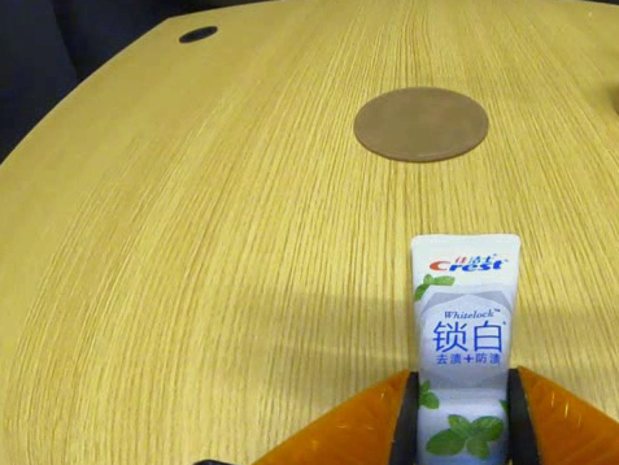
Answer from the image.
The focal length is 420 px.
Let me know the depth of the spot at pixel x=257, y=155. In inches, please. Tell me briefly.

Around 11.2 in.

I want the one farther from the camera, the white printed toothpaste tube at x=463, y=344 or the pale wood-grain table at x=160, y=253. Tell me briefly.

The pale wood-grain table is deeper.

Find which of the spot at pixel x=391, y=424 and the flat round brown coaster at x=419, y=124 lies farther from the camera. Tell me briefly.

I think the flat round brown coaster at x=419, y=124.

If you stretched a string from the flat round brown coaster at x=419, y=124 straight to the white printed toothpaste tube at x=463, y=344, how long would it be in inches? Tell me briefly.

Close to 7.8 in.

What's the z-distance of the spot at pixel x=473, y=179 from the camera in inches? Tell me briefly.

8.9 in or so.

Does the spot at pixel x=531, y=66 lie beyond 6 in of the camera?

Yes.

